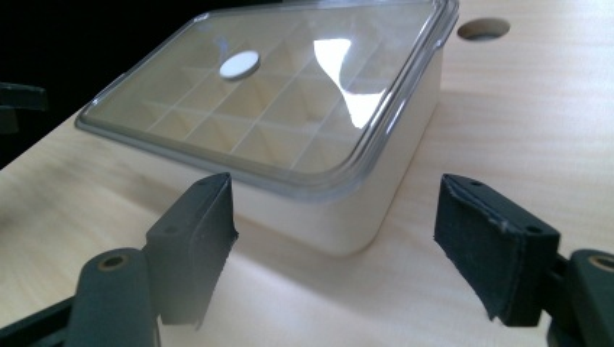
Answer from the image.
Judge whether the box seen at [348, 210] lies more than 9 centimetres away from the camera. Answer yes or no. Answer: yes
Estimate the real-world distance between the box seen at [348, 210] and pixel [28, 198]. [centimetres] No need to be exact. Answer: 42
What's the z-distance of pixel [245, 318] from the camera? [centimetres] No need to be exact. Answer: 20
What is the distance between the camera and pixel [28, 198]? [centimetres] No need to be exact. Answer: 38
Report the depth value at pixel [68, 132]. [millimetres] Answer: 473
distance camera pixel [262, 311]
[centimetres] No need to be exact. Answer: 20
